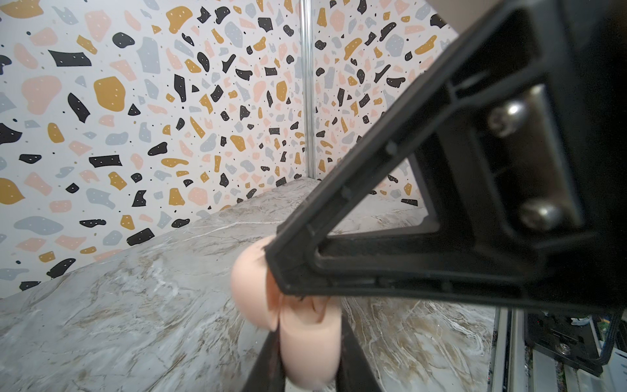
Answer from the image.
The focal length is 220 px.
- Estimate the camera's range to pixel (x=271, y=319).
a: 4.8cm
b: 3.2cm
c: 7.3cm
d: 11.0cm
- c
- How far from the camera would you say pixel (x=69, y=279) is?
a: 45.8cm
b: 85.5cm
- a
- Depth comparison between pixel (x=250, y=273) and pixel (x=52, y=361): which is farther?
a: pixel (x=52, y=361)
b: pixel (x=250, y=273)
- a
